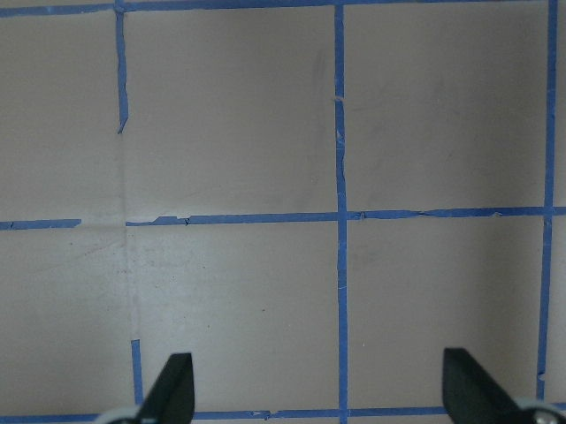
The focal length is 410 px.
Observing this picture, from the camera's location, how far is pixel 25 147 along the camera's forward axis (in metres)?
0.47

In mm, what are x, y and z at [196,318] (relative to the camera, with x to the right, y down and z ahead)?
(-104, 126, 487)

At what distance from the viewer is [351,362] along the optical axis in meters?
0.49

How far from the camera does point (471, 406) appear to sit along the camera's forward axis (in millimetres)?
122

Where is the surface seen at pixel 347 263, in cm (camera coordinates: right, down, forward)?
(7.2, 6.0, 47.9)

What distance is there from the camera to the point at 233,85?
0.46 m

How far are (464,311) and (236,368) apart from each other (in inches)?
10.97

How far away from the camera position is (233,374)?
0.49 metres

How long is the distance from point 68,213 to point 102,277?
0.08 meters

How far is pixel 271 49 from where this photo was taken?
457mm

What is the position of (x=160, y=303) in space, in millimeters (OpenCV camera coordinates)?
(-147, 108, 485)

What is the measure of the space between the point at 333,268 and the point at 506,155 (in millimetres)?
234

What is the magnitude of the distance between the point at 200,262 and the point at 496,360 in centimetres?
37.1

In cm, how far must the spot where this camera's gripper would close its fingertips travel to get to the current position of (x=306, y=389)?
36.8

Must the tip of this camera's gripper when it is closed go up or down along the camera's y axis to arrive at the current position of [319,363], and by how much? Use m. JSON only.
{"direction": "down", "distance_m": 0.123}

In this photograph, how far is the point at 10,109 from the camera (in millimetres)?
465

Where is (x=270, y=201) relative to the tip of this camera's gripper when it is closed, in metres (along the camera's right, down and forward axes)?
(-0.029, -0.069, 0.313)

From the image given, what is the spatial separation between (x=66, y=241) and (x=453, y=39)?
0.50 meters

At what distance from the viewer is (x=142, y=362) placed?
0.49m

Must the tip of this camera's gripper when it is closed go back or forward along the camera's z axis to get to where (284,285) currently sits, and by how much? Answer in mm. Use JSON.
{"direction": "forward", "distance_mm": 322}

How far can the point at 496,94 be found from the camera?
46.0cm

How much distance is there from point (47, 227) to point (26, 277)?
0.07 m
